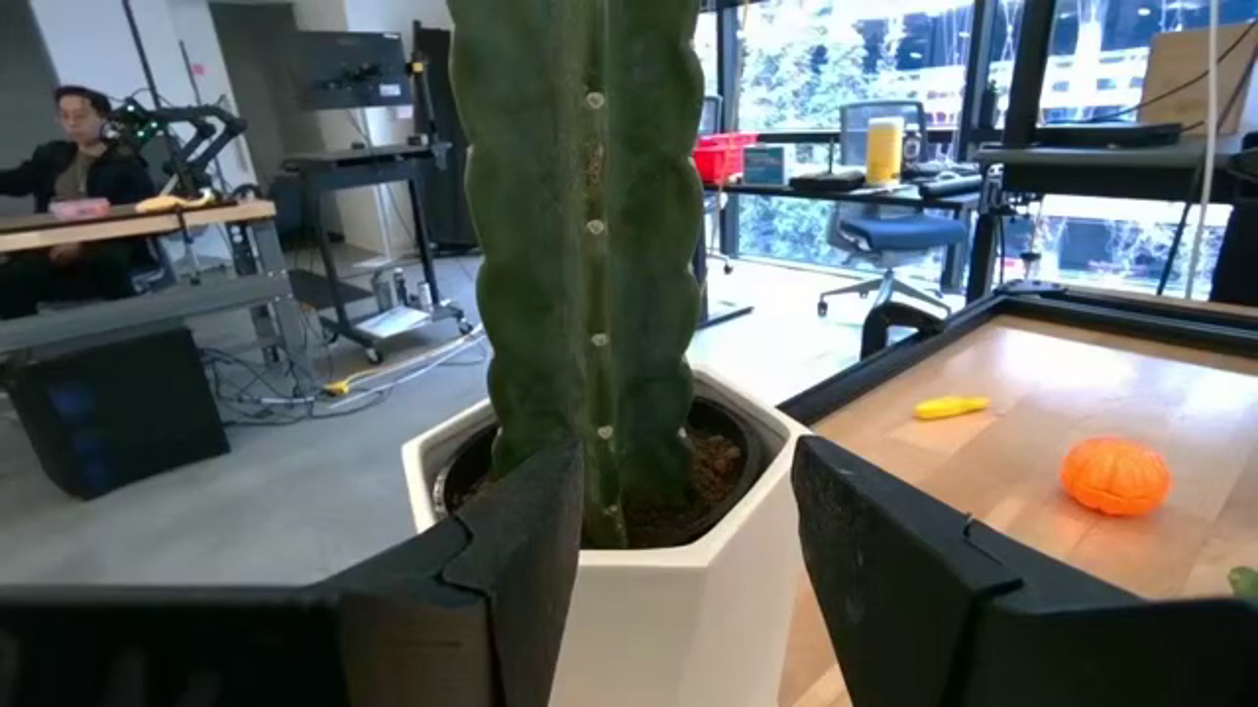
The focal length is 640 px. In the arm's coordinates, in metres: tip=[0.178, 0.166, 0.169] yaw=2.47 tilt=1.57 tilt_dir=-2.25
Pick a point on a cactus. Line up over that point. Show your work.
Cactus: at (588, 256)
Where the gripper would land: below the picture
Offset right in the picture ≈ -0.022 m
Offset up in the picture ≈ 0.076 m
Picture right, in the arm's axes = (cos(yaw), sin(yaw)) = (cos(2.47), sin(2.47)) = (-0.783, 0.622)
Picture up, in the arm's axes = (-sin(yaw), cos(yaw)) = (-0.622, -0.783)
Move = offset right * picture right + offset up * picture up = -0.022 * (-0.783, 0.622) + 0.076 * (-0.622, -0.783) = (-0.030, -0.073) m
New position = tip + move = (0.178, 0.166) + (-0.030, -0.073) = (0.148, 0.093) m
Distance to move = sqrt((-0.030)^2 + (-0.073)^2) = 0.079 m
Lined up before the move (within 0.02 m)? 0.079 >= 0.02, so no
